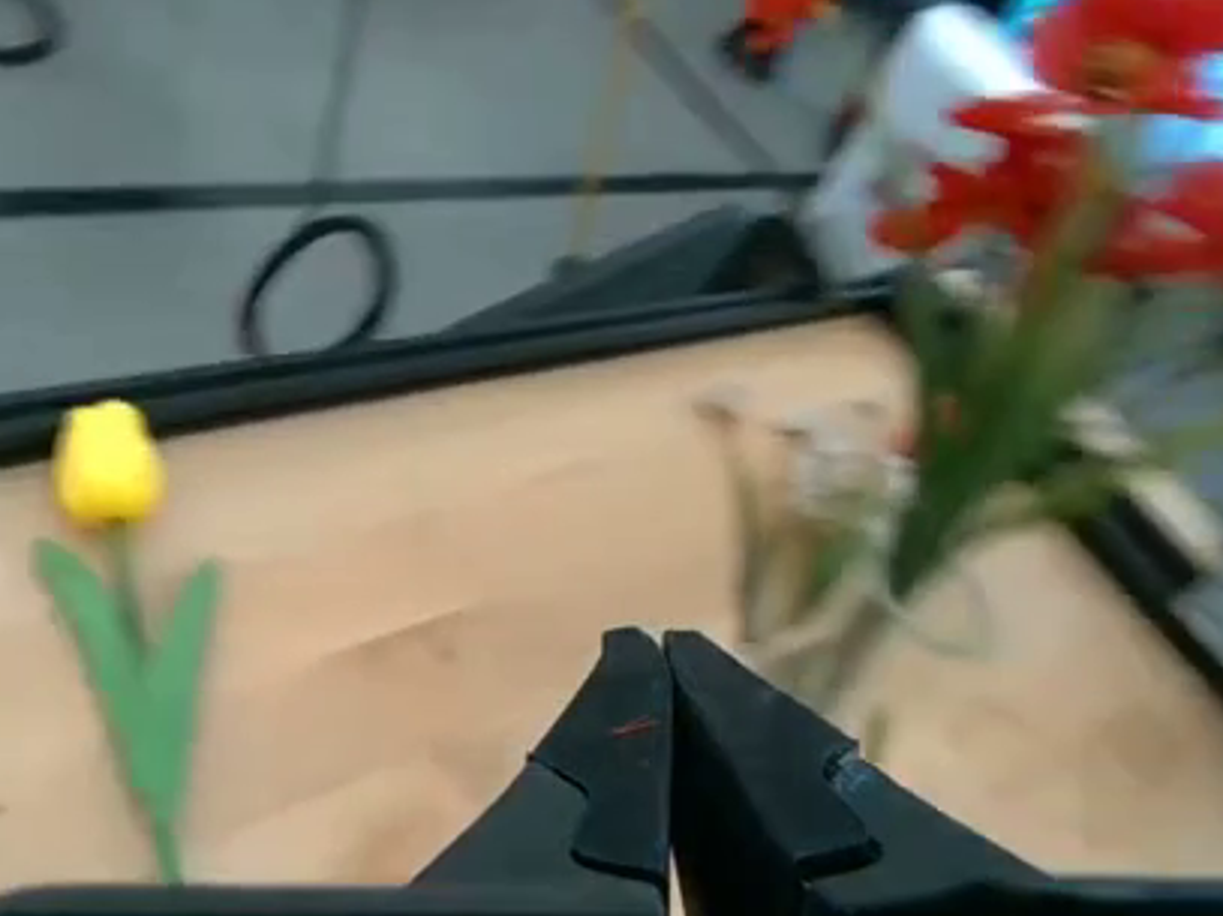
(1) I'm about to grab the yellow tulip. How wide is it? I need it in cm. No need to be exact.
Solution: about 4 centimetres
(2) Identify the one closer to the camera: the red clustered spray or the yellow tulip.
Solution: the red clustered spray
